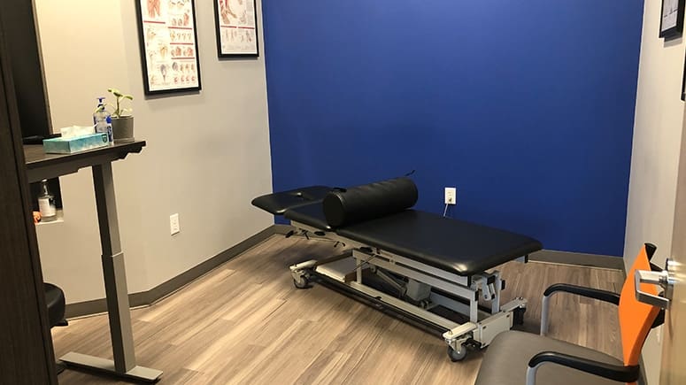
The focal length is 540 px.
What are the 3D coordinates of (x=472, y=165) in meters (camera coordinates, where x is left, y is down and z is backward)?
(-0.86, -0.18, -3.62)

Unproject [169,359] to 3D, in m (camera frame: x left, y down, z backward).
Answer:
(0.80, 0.77, -2.52)

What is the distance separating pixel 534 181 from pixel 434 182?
65 centimetres

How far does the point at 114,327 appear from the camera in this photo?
2.31m

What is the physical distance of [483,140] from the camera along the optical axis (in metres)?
3.56

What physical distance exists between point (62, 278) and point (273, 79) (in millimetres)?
2019

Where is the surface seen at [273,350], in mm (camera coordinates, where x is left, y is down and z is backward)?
(327, 750, -2578)

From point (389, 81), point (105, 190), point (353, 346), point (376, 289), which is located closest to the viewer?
point (105, 190)

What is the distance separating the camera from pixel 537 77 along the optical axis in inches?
133

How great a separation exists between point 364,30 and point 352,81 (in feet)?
1.17

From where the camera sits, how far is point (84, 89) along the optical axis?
108 inches

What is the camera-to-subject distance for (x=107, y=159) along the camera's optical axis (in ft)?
6.94

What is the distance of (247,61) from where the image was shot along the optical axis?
3848 millimetres

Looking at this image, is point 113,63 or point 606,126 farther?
point 606,126

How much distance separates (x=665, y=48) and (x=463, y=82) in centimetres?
135

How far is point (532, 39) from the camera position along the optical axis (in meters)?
3.33

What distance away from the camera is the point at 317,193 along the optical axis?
11.9 ft

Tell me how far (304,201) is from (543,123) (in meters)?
1.58

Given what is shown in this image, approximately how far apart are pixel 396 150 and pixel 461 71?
2.30ft

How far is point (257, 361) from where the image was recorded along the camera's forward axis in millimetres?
2492

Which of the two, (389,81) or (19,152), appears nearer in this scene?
(19,152)

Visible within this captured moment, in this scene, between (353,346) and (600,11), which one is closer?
(353,346)

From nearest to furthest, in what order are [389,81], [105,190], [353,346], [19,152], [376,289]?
[19,152] → [105,190] → [353,346] → [376,289] → [389,81]
